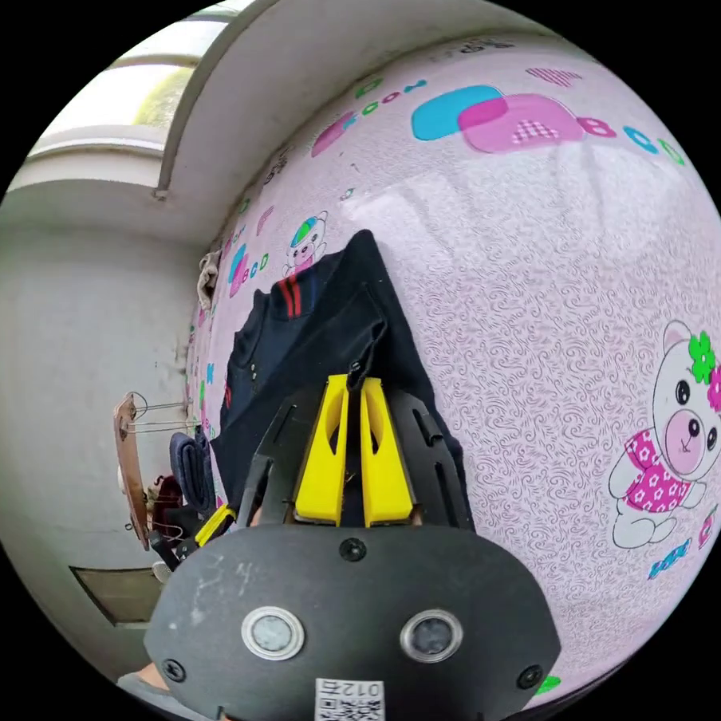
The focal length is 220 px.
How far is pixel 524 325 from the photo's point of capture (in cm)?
19.2

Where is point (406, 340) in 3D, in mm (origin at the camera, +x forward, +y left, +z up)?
(262, -54, 23)

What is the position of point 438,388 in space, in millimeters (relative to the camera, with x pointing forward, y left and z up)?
(250, -90, -31)

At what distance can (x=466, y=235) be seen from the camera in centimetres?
24.0

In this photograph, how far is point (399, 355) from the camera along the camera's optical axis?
260mm

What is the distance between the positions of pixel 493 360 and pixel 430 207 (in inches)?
9.20

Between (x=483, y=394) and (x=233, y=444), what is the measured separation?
2.376ft

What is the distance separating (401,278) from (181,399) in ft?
8.27

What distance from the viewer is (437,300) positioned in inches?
10.34

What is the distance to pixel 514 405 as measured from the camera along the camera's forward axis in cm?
19.1

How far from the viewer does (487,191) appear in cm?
22.0

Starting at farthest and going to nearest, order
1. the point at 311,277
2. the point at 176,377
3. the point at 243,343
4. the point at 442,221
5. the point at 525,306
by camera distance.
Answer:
the point at 176,377, the point at 243,343, the point at 311,277, the point at 442,221, the point at 525,306

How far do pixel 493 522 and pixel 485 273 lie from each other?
272 mm

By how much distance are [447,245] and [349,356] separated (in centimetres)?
19.7

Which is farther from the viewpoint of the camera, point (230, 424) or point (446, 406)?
point (230, 424)

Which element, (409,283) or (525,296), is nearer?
(525,296)

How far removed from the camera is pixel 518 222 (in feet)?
0.64

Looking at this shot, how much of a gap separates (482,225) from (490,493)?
1.003 feet

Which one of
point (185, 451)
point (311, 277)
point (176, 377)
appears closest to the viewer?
point (311, 277)

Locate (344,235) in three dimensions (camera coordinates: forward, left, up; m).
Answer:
(0.398, 0.028, 0.241)

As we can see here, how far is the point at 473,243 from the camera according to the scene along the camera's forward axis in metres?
0.23

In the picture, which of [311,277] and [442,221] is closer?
[442,221]

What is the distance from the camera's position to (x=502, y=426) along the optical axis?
196mm
